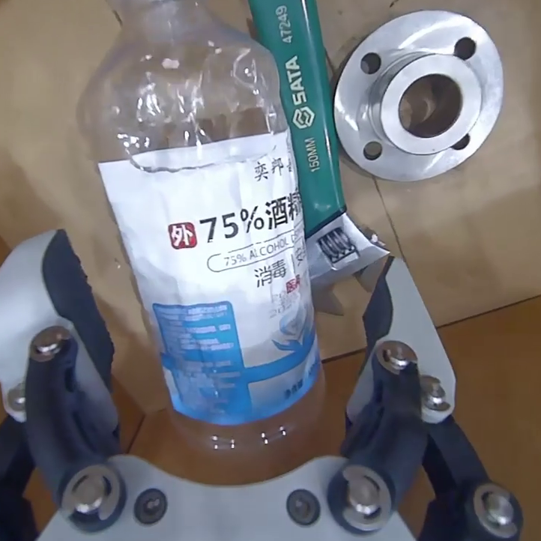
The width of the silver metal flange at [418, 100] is 6.4 centimetres.
